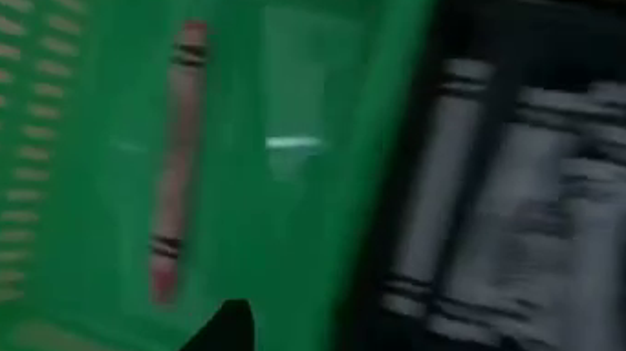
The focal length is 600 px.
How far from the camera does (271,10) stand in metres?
0.188

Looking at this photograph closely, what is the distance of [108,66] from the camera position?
19.0 cm

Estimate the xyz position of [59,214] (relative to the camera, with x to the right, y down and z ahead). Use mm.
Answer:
(-85, 13, 191)

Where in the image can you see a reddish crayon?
[178,163]

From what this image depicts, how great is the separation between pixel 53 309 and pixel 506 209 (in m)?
0.147

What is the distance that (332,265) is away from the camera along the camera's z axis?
13.5 cm

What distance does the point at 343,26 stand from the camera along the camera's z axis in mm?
187

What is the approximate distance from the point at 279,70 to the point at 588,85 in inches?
3.45

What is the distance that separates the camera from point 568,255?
17.6 cm

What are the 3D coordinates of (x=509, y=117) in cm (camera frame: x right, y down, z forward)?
(5.5, -1.6, 18.1)

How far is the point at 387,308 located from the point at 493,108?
0.215 feet

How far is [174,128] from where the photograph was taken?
0.615 feet

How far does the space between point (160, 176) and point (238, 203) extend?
2.7 cm

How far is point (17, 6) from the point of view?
15.9cm

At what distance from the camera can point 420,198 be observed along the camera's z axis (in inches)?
7.05
